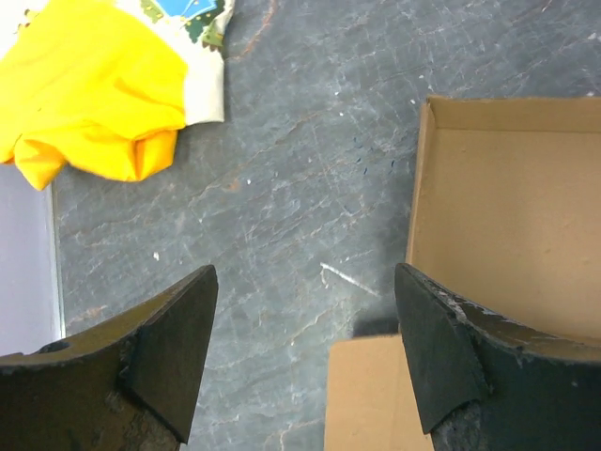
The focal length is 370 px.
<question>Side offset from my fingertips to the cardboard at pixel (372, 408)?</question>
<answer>58 millimeters right</answer>
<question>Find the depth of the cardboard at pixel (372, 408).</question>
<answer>305 millimeters</answer>
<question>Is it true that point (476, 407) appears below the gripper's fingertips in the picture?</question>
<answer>yes</answer>
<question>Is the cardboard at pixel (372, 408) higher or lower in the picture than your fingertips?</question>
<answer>lower</answer>
